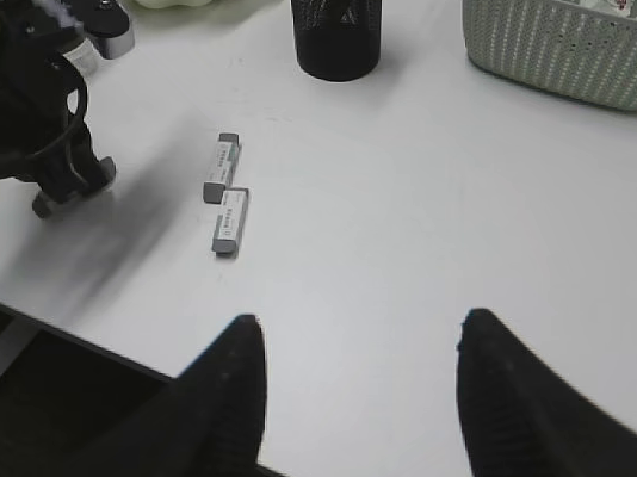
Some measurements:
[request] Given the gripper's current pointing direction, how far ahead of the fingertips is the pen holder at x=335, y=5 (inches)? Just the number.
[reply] 15
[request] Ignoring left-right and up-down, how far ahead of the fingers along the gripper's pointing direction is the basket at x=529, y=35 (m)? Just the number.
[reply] 0.38
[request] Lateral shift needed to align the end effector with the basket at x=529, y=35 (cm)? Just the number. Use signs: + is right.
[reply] 14
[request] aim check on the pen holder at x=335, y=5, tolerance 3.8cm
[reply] No
